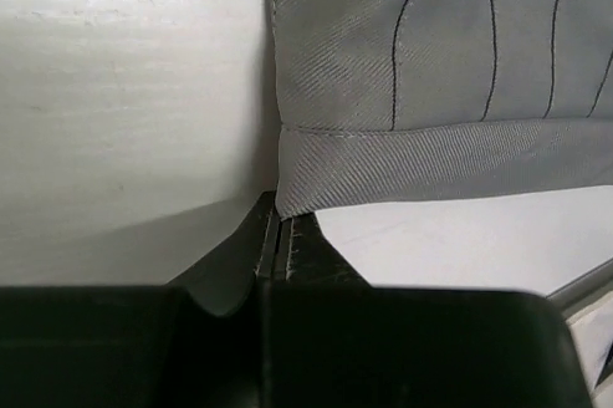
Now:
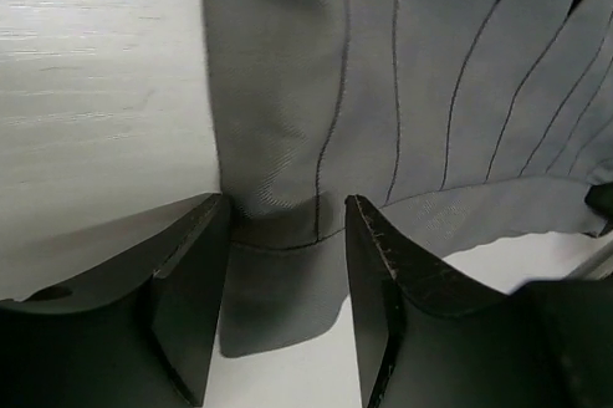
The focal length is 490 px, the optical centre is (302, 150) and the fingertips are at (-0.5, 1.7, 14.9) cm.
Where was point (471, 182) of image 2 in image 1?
[579, 112]
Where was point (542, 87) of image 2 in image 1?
out of view
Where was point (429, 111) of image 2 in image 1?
[530, 8]
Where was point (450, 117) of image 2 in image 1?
[554, 22]
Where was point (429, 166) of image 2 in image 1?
[532, 79]
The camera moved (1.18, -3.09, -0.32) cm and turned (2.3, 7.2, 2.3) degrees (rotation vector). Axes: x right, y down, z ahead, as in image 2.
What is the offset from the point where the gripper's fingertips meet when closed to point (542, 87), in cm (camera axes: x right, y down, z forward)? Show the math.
Same point in image 1: out of view, so can't triangulate
Depth by eye ≈ 24.3 cm
Right of the camera = (x − centre x) × depth / focal length = (542 − 302) × 24.3 / 490 = 11.9 cm
Down from the camera = (y − centre y) × depth / focal length = (87 − 150) × 24.3 / 490 = -3.1 cm
From the fingertips = (right, down, depth) − fingertips = (11.9, -3.1, 24.3) − (-0.5, 1.7, 14.9) = (12.4, -4.8, 9.4) cm
Would closing now pinch that exact spot? no
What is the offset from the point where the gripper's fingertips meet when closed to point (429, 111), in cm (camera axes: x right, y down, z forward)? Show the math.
Same point in image 1: (530, 8)
Lens distortion: small
Without the rotation = (530, 8) rotated by (-2.3, -7.2, -2.3) degrees = (452, 28)
Disparity in y = 28 − 111 = -83 px
Pixels from centre = 28 − 150 = -122 px
Depth = (focal length × move down − pixels from centre × move ahead) / disparity = (490 × (-3.09) − (-122) × (-0.32)) / (-83) = (-1514.1 − 39.04) / (-83) = -1553.14 / (-83) = 18.7 cm
Right of the camera = (x − centre x) × depth / focal length = (429 − 302) × 18.7 / 490 = 4.8 cm
Down from the camera = (y − centre y) × depth / focal length = (111 − 150) × 18.7 / 490 = -1.5 cm
From the fingertips = (right, down, depth) − fingertips = (4.8, -1.5, 18.7) − (-0.5, 1.7, 14.9) = (5.3, -3.2, 3.8) cm
Would closing now pinch that exact spot? no
